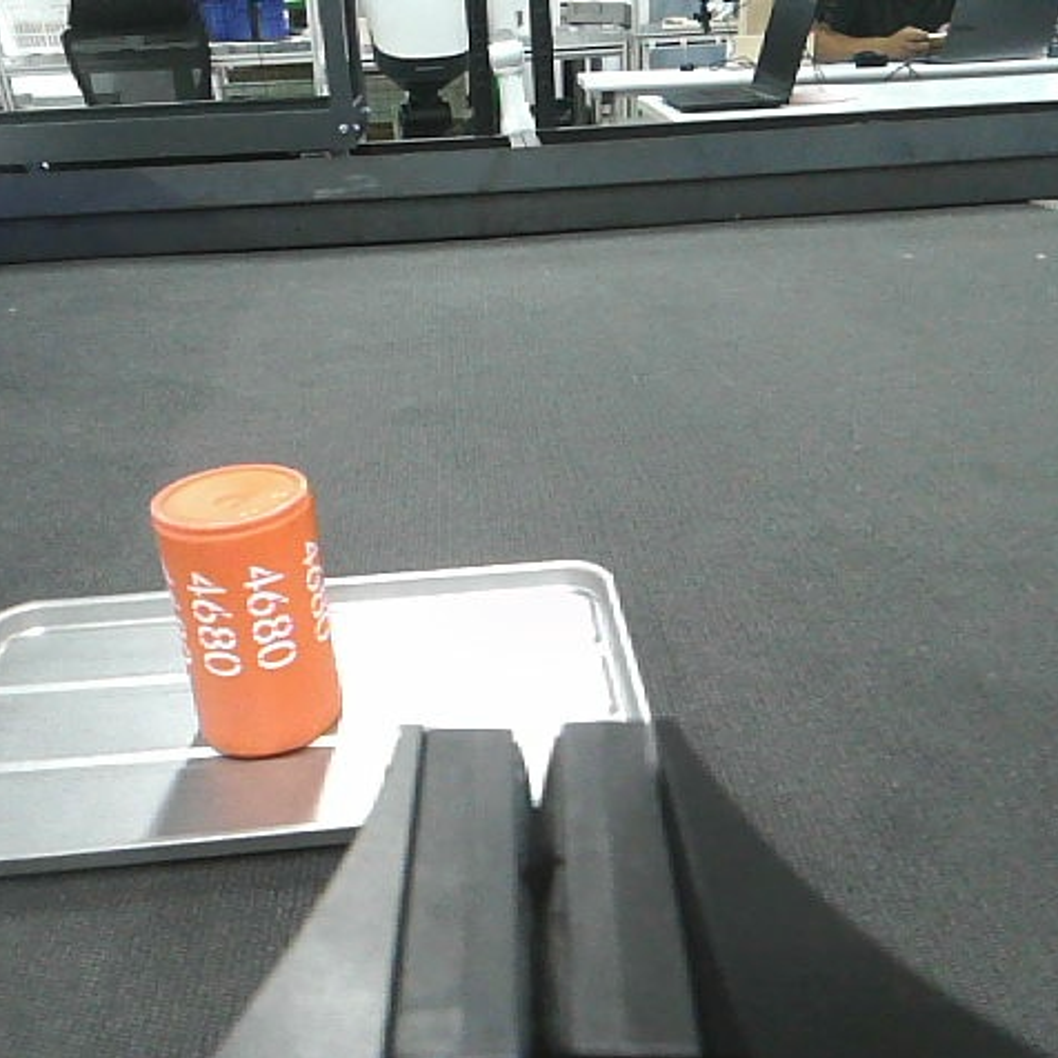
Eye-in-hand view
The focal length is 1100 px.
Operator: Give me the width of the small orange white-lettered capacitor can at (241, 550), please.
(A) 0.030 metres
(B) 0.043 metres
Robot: B
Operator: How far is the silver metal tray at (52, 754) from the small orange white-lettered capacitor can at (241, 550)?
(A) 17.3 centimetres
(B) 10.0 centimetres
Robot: B
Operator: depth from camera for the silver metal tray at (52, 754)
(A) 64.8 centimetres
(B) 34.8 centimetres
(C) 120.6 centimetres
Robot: B
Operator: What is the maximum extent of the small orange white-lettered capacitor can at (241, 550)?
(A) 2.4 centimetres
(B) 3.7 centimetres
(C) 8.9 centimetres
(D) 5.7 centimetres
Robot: C
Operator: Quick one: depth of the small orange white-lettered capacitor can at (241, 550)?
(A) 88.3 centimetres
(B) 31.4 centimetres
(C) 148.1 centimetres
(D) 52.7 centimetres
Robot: B
